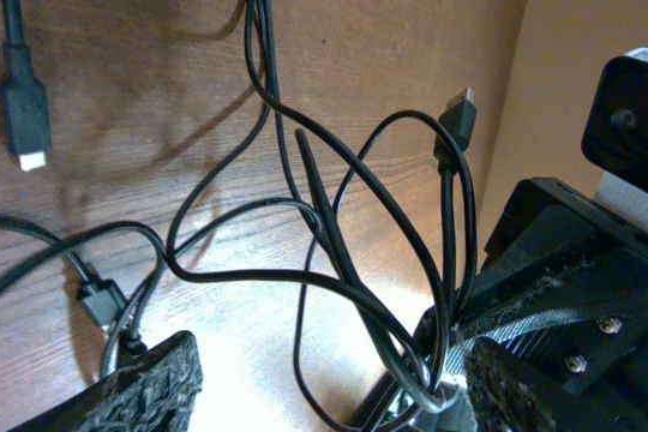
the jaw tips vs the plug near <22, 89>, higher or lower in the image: Lower.
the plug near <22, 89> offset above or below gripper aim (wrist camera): Up by 5.5 centimetres.
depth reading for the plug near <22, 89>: 12.3 centimetres.
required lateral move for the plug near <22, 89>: Left.
